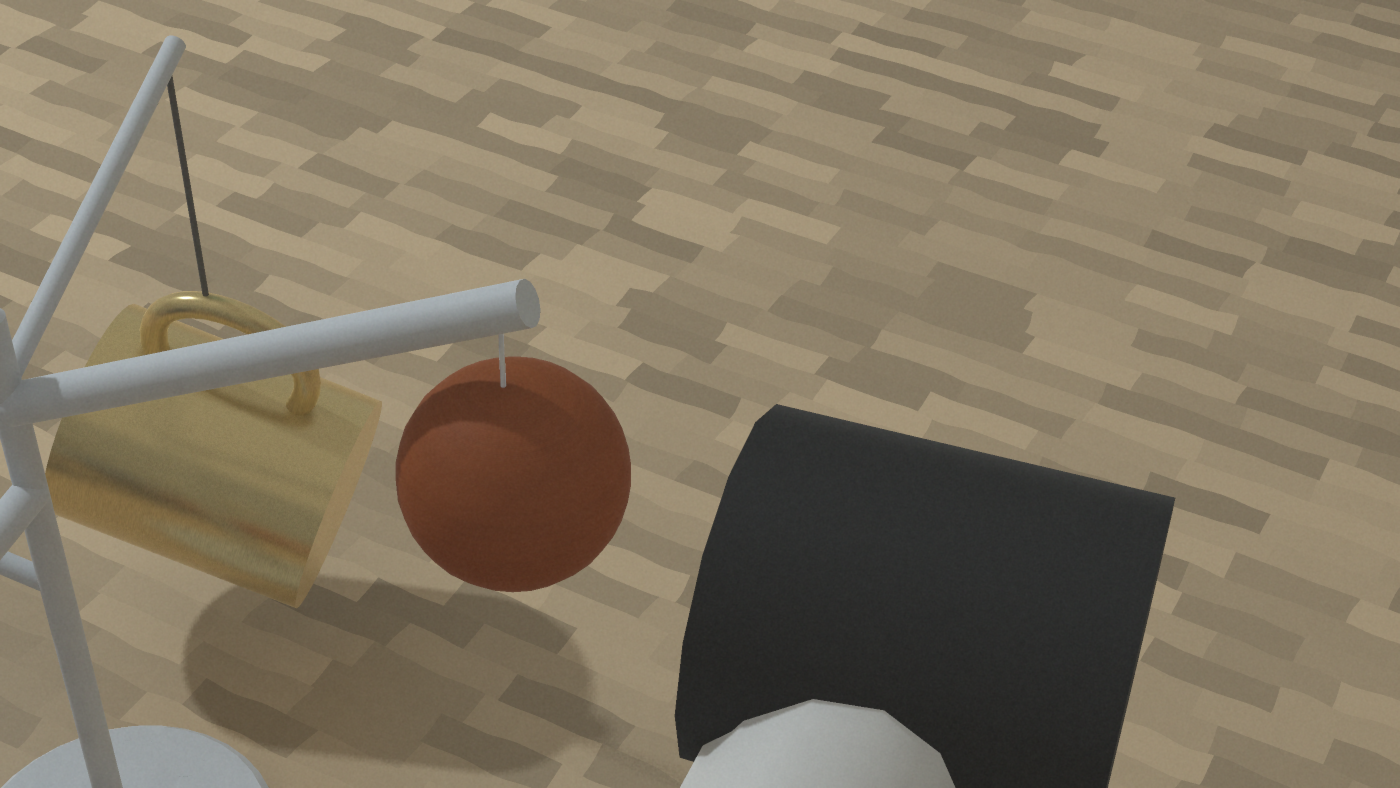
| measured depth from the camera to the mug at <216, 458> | 30 inches |
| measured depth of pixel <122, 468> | 30 inches |
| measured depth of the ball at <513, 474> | 22 inches |
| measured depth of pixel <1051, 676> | 13 inches |
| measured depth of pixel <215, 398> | 30 inches |
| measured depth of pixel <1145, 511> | 13 inches |
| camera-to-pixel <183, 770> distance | 31 inches |
